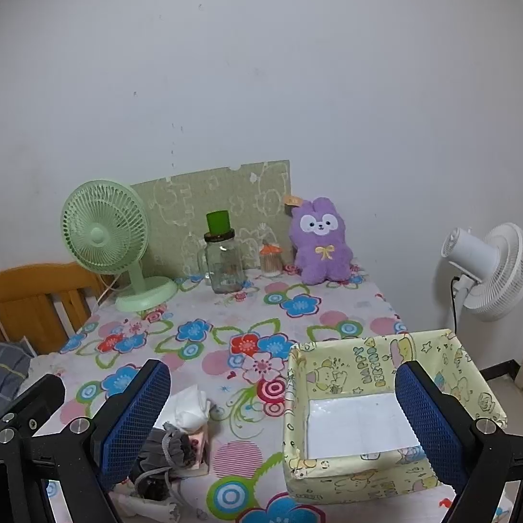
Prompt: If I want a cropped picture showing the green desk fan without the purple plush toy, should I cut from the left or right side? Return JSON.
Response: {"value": "right"}

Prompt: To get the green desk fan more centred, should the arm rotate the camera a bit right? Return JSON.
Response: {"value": "no"}

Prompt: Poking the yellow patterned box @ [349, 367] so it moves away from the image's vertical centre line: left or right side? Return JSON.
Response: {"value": "left"}

